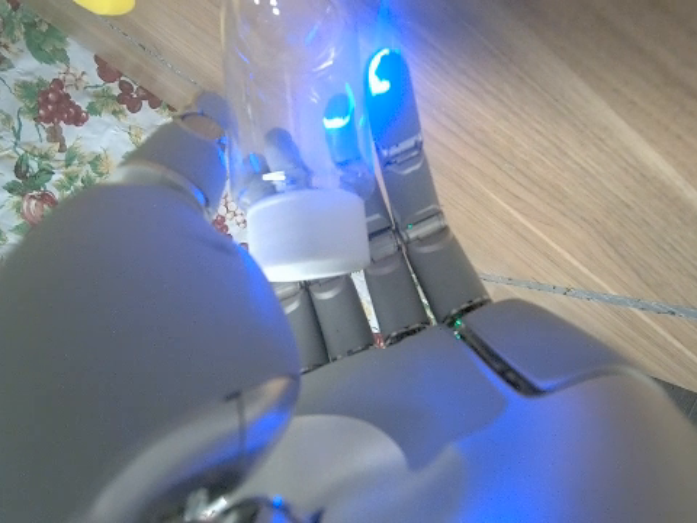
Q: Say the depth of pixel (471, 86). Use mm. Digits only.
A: 158
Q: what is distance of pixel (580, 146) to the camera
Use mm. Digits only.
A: 152
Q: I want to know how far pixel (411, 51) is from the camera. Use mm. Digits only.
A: 160
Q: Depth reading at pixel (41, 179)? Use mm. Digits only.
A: 619
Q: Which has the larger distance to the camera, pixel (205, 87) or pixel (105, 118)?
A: pixel (105, 118)
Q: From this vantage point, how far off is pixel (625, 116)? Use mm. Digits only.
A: 127
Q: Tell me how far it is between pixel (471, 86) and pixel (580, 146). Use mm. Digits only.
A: 56
